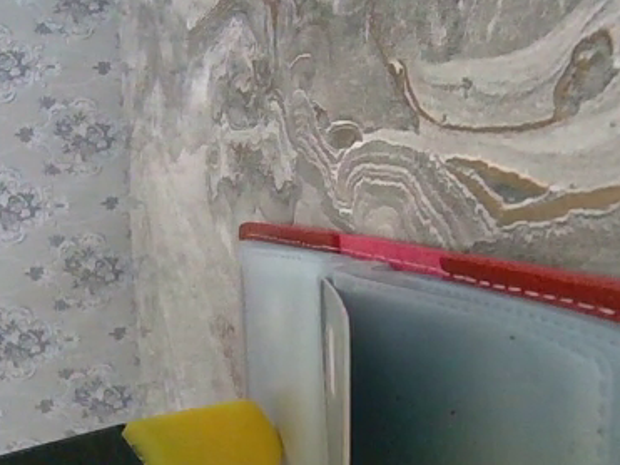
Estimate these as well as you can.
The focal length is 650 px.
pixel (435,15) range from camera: 3.9 inches
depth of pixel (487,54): 3.4 inches
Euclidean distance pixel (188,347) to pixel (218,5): 6.4 inches
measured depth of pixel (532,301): 3.0 inches
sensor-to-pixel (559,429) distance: 2.7 inches
